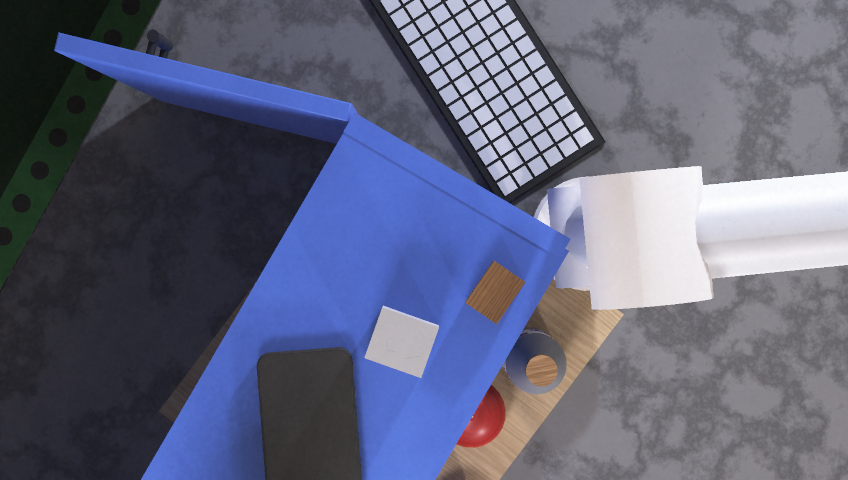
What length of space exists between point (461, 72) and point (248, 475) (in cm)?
73.9

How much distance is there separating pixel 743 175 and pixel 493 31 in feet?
1.005

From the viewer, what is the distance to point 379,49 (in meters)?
2.187

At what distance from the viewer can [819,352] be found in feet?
7.184

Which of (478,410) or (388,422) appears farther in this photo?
(478,410)

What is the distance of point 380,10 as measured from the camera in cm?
217.3

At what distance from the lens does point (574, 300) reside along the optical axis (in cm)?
218.8

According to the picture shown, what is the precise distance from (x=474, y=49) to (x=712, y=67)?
0.833ft

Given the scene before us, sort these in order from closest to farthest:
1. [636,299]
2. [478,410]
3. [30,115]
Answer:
[636,299], [478,410], [30,115]

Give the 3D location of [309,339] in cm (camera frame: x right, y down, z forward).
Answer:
(-8.6, 7.5, 154.4)

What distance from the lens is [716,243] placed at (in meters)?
1.514

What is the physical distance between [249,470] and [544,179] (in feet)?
2.364

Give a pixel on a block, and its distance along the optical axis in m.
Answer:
(402, 341), 1.512 m

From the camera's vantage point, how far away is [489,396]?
2.131 meters

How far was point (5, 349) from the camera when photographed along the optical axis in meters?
2.190

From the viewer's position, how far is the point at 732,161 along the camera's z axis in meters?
2.188

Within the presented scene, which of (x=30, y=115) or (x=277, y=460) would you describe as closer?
(x=277, y=460)

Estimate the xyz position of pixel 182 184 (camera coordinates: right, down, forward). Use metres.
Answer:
(-0.256, -0.059, 2.189)
